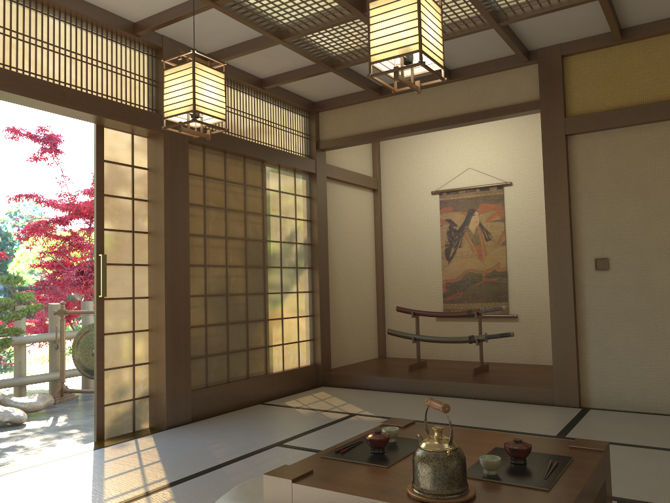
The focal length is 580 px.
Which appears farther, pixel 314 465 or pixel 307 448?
pixel 307 448

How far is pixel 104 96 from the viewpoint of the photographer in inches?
162

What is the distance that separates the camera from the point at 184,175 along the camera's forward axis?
4583mm

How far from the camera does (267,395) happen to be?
17.6ft

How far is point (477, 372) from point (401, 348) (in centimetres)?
155

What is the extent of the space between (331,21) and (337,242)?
9.29 feet

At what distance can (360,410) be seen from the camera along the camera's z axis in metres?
4.74

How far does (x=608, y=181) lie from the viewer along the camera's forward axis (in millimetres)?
4667

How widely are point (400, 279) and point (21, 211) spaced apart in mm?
6604

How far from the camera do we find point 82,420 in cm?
515

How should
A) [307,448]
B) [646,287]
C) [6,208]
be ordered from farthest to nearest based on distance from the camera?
[6,208], [646,287], [307,448]

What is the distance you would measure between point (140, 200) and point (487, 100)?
3.13 m

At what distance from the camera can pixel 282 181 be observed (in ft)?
19.0

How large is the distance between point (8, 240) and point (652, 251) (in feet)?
30.4

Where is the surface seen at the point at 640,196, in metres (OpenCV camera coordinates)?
(2.39, -0.43, 4.54)

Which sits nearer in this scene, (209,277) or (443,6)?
(443,6)

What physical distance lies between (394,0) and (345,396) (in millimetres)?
3934

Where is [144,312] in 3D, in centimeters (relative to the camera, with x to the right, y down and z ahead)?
(-145, 46, 444)

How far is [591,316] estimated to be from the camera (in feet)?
15.4

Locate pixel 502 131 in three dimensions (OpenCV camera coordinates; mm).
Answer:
(1888, -1343, 6527)

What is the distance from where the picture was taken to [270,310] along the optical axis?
18.1ft

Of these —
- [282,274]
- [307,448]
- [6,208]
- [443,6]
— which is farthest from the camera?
[6,208]

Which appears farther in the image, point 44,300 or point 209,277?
point 44,300
